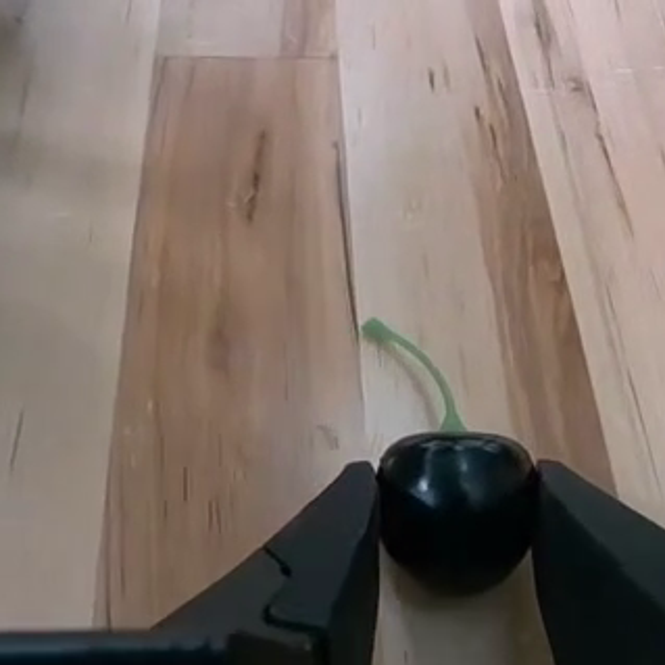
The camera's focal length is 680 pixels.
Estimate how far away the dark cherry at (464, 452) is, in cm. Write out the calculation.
Actual span ≈ 2.2 cm
Edge pixels: (380, 461), (523, 446)
Span in the image = sqrt((523 - 380)^2 + (461 - 446)^2) = 144 px
Distance from the camera = focal length * actual span / span in the image = 680 * 2.2 / 144 = 10.4 cm
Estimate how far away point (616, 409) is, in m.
0.128
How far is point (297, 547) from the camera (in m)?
0.074
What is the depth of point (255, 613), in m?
0.060
